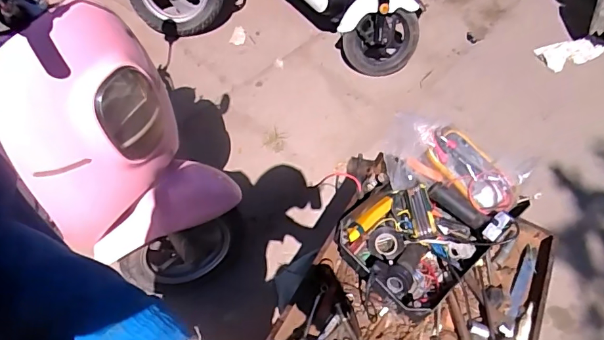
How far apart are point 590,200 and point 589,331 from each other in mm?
541

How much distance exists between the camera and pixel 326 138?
188.4 centimetres

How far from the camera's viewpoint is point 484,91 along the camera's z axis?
6.836 ft

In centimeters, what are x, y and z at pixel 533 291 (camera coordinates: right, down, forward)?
(42.3, 22.1, 82.7)

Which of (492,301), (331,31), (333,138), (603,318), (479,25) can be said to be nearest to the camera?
(492,301)

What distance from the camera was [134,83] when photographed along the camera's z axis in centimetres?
93.9

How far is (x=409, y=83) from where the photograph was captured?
2133 mm

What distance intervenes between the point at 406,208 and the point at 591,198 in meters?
1.310

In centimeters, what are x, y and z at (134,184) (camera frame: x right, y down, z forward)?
(-37.9, 3.4, 102.6)

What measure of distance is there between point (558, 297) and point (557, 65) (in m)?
1.201

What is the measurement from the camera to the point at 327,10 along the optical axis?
2030 millimetres

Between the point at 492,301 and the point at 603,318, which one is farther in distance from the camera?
the point at 603,318

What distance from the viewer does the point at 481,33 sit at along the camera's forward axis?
2.312 m

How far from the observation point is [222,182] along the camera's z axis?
4.291 feet

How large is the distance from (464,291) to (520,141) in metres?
1.295

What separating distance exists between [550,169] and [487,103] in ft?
1.324

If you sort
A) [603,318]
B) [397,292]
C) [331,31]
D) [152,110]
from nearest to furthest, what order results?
[397,292]
[152,110]
[603,318]
[331,31]

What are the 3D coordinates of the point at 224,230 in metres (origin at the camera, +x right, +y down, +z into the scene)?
(-0.246, 0.190, 1.430)

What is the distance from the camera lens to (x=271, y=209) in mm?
1666

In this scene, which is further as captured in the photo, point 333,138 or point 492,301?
point 333,138

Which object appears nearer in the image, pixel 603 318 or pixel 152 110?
pixel 152 110

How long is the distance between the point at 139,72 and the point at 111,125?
0.403 feet

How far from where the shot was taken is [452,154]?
839mm
